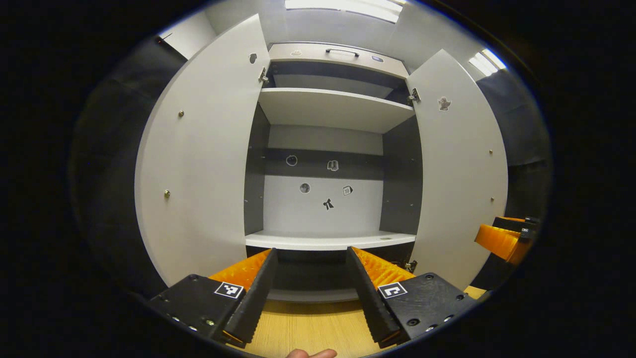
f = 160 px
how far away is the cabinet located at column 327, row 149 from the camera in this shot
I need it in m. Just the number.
0.565
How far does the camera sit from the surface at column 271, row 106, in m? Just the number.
0.395
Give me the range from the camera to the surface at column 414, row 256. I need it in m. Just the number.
0.316
